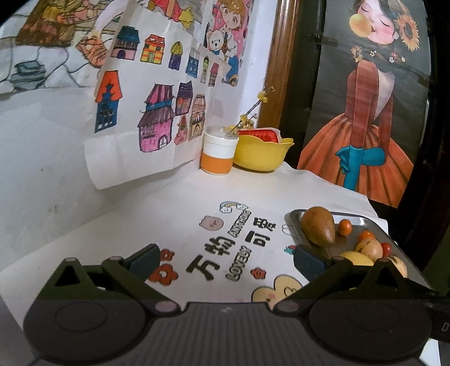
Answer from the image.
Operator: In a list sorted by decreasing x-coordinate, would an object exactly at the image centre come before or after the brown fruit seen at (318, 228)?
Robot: after
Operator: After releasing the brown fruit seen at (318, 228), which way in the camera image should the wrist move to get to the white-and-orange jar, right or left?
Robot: left
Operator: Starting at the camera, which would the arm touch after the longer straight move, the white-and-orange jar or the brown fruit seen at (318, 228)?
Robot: the white-and-orange jar
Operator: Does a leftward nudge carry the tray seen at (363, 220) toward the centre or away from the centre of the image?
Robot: toward the centre
